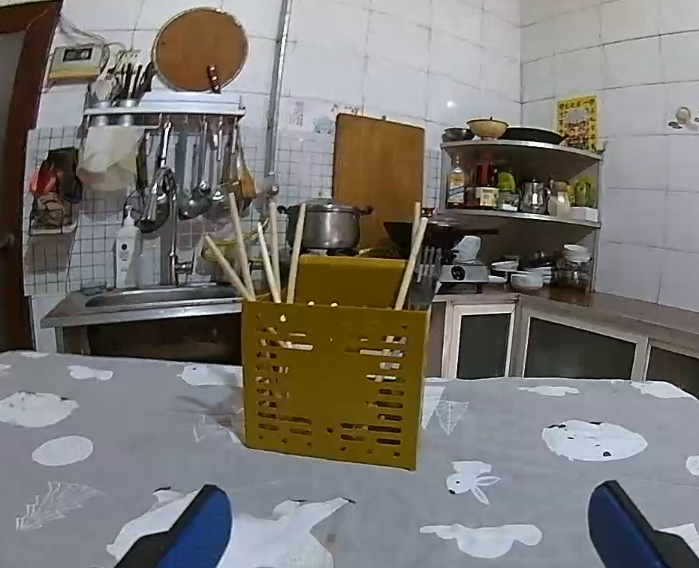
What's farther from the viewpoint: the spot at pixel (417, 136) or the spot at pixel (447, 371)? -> From the camera's viewpoint, the farther of the spot at pixel (417, 136) and the spot at pixel (447, 371) is the spot at pixel (417, 136).
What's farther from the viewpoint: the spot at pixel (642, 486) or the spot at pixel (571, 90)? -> From the camera's viewpoint, the farther of the spot at pixel (642, 486) and the spot at pixel (571, 90) is the spot at pixel (571, 90).
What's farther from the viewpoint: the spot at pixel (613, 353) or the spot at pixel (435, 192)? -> From the camera's viewpoint, the farther of the spot at pixel (613, 353) and the spot at pixel (435, 192) is the spot at pixel (435, 192).
